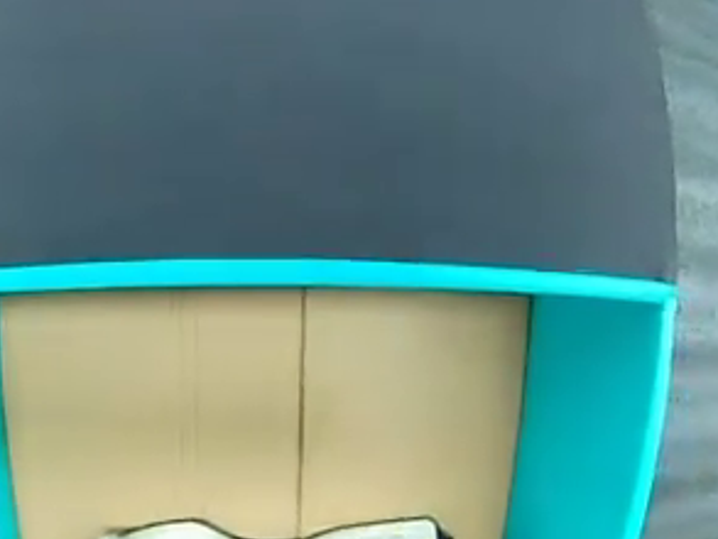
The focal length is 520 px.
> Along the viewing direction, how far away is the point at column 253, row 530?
The depth is 299 mm.
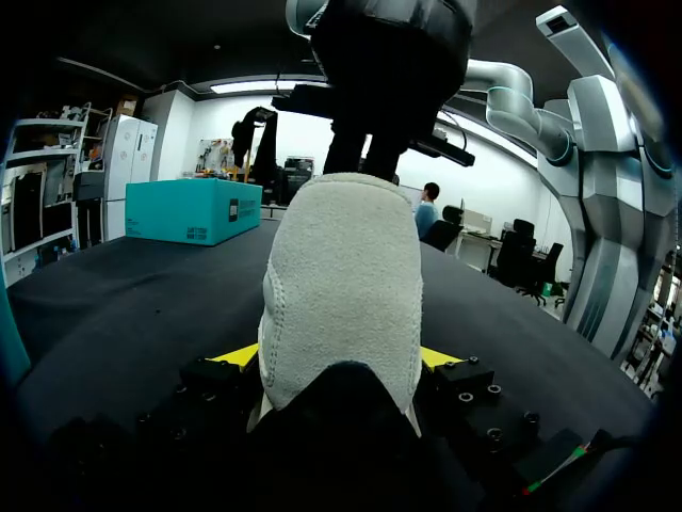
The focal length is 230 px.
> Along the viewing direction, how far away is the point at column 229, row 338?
The depth is 160 mm.
